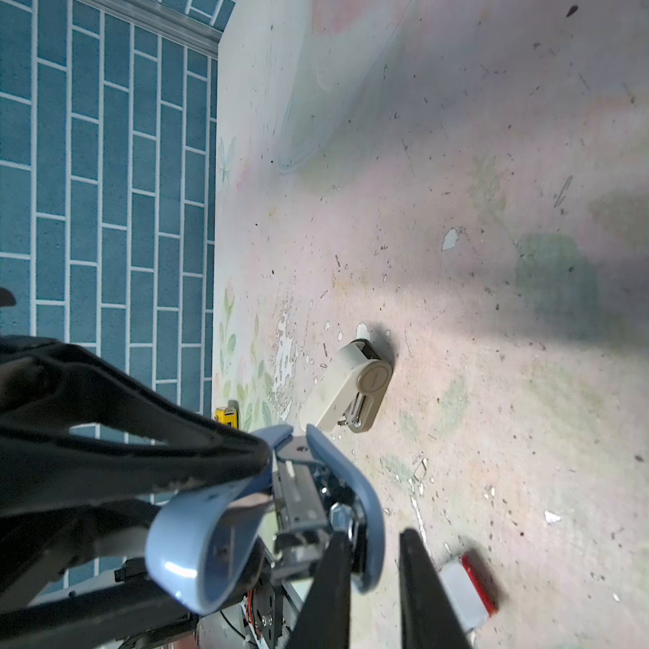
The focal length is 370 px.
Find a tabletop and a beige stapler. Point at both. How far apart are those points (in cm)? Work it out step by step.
Tabletop: at (628, 421), depth ~ 13.5 cm
Beige stapler: at (355, 387), depth ~ 23.8 cm
Offset across the image ~ 10.5 cm
Depth offset = 23.8 - 13.5 = 10.3 cm
Total distance = sqrt(offset across the image**2 + depth offset**2) = sqrt(10.5**2 + 10.3**2) = 14.7 cm
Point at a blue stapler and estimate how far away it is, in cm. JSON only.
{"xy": [189, 540], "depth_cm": 7.8}
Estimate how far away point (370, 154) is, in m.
0.269
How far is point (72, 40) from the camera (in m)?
0.577
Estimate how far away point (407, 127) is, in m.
0.236
